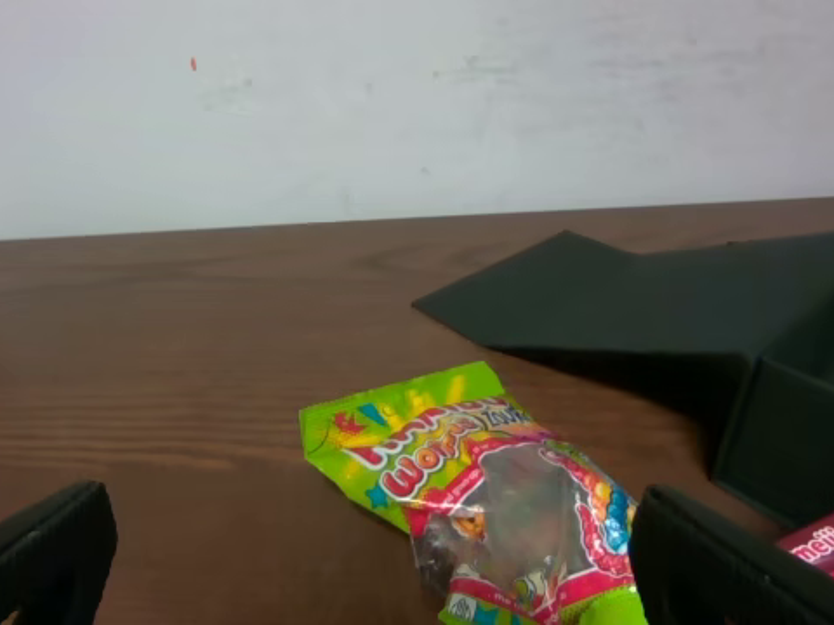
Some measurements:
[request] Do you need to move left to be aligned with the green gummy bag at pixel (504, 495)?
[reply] no
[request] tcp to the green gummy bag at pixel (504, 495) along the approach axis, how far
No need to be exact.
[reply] 0.11 m from the fingertips.
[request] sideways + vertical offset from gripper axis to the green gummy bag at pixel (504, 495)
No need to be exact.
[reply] You'd move 0.06 m right and 0.11 m down.
